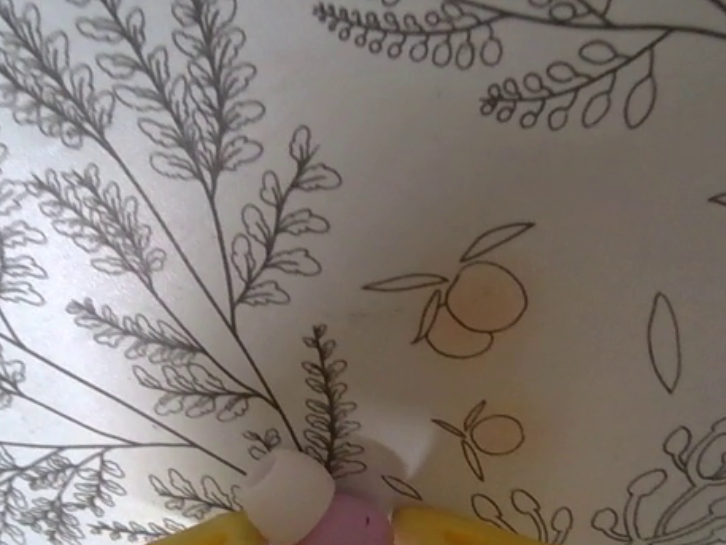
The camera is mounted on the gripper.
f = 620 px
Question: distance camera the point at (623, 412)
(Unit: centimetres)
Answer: 7.8 centimetres.

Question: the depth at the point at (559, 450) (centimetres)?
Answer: 8.2 centimetres.

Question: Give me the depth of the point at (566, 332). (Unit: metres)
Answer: 0.074 metres.

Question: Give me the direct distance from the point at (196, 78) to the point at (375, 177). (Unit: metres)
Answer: 0.021 metres.

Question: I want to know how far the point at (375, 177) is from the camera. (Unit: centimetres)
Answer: 6.7 centimetres.

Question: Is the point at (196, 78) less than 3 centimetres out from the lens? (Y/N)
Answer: N.

